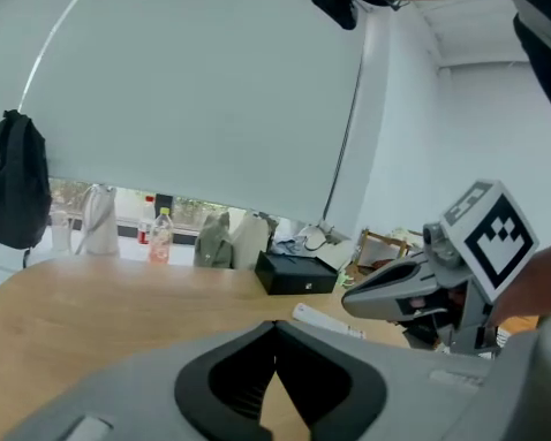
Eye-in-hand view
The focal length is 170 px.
**How far back is the spot at (216, 220) relative to the spot at (348, 305), as seen by the camera? Measure in cm. No need to be exact. Spell it out.**
Fifty-seven centimetres

**Looking at this photo, what's the depth of the spot at (319, 313)? Measure in cm. No need to be exact. Spell it out.**
Thirty-nine centimetres

**hey which is further back, the spot at (134, 308) or the spot at (301, 162)**
The spot at (301, 162)

**camera to the spot at (204, 90) distance pls
Measure in cm. No need to be exact. Spell it out.**
Sixty-five centimetres

**If I'm looking through this camera, how far away is the spot at (361, 106)? Measure in cm. No need to be exact. Spell it out.**
One hundred two centimetres

